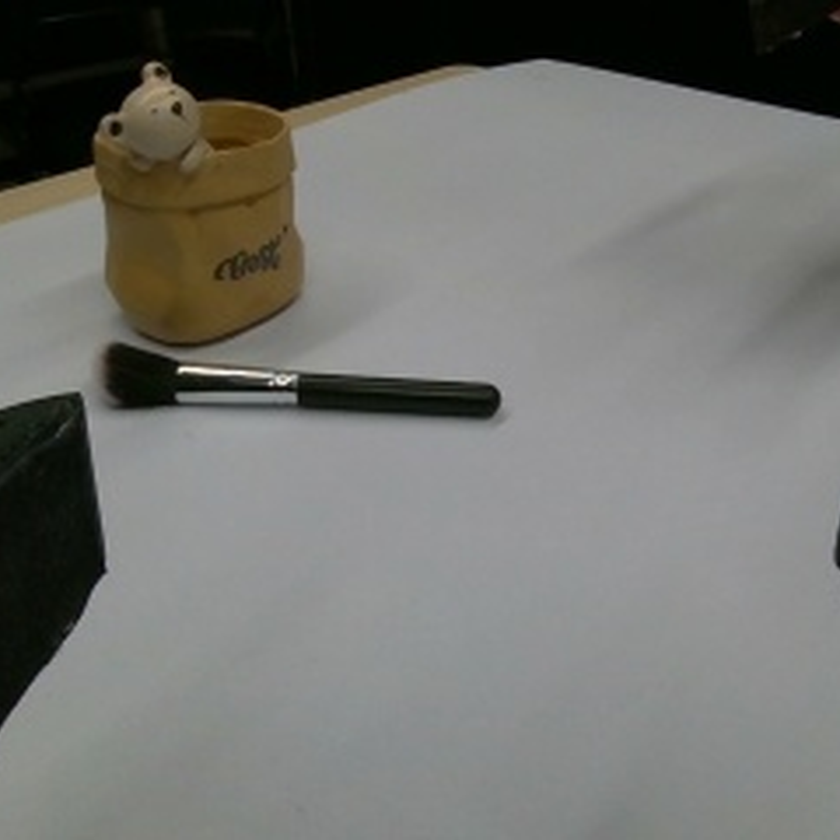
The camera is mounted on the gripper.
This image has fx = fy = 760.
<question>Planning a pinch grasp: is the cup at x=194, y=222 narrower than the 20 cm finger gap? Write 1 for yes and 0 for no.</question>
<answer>1</answer>
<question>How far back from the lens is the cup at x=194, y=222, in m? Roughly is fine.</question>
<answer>0.29 m</answer>
